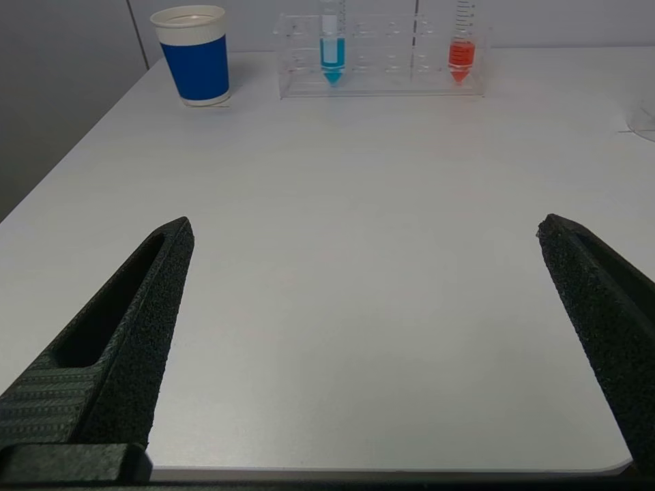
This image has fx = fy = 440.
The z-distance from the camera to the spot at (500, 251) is 31.3 cm.
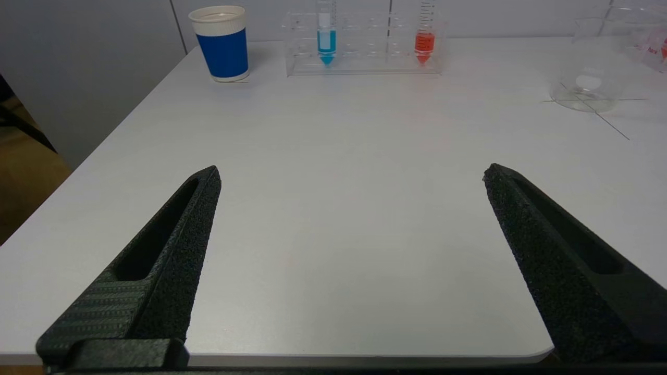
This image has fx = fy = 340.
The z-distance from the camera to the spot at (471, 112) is 43.0 cm.
